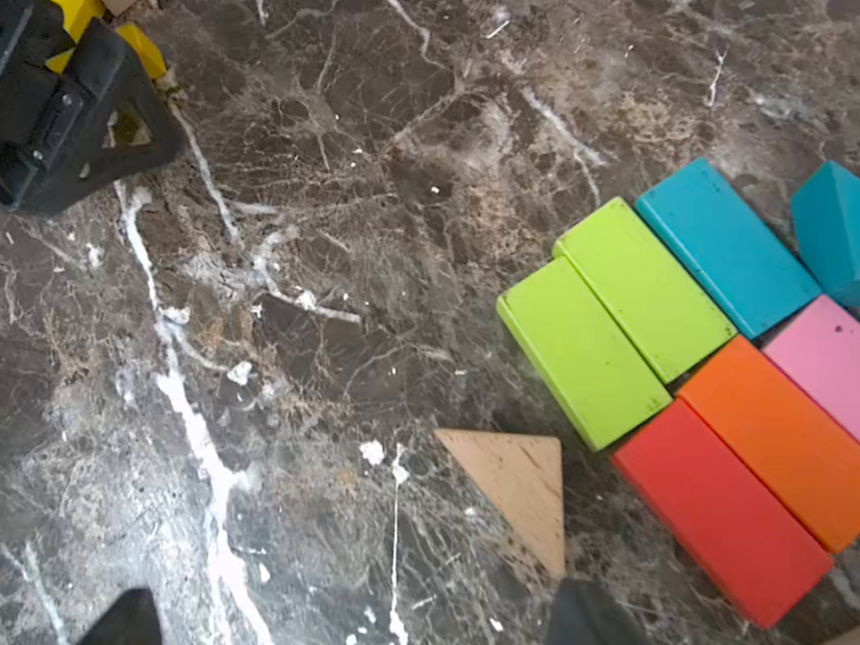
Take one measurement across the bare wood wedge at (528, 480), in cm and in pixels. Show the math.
Real size: about 2.6 cm
Endpoints: (495, 507), (562, 455)
Size in pixels = sqrt((562 - 495)^2 + (507 - 455)^2) = 85 px
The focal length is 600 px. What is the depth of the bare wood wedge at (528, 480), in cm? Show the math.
Depth = focal length * real size / size in pixels = 600 * 2.6 / 85 = 18.4 cm
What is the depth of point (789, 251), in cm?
22.5
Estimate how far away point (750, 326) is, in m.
0.205
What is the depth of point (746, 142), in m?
0.240
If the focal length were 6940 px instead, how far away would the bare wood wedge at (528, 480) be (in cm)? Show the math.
Depth = focal length * real size / size in pixels = 6940 * 2.6 / 85 = 212.3 cm
